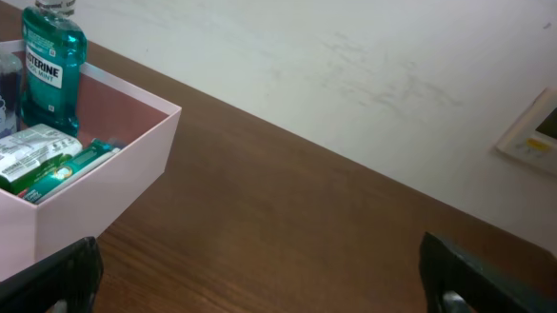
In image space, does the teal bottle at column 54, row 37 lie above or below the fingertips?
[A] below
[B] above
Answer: [B] above
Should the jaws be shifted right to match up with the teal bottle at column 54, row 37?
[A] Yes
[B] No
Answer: [B] No
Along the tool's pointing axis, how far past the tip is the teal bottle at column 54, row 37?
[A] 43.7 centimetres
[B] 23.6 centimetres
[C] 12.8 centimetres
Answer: [B] 23.6 centimetres
